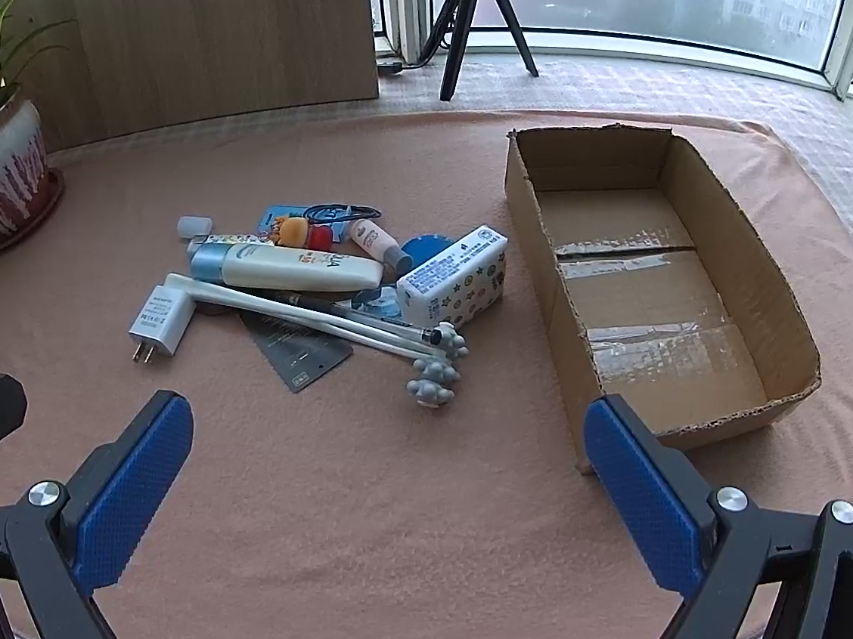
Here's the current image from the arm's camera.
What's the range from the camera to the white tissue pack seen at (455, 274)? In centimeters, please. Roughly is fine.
Depth: 28 centimeters.
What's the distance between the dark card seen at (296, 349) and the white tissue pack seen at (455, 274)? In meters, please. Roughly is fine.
It's about 0.12 meters.
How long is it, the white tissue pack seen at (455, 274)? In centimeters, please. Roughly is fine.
About 8 centimeters, I think.
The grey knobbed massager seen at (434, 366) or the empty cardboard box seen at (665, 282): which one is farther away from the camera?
Probably the empty cardboard box.
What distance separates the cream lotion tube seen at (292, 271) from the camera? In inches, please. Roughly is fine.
The camera is 13 inches from the cream lotion tube seen at (292, 271).
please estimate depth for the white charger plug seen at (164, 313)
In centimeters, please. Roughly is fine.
Maybe 32 centimeters.
